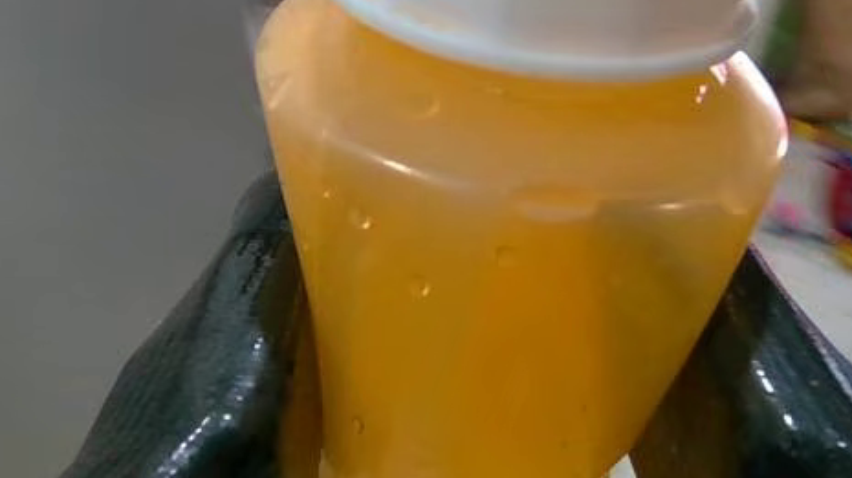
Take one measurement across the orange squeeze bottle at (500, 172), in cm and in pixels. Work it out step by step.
Physical size ≈ 4.2 cm
Endpoints: (281, 184), (781, 157)
Size in pixels = sqrt((781 - 281)^2 + (184 - 157)^2) = 501 px
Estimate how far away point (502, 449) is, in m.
0.066
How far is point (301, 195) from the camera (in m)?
0.060
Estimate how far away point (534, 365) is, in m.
0.060
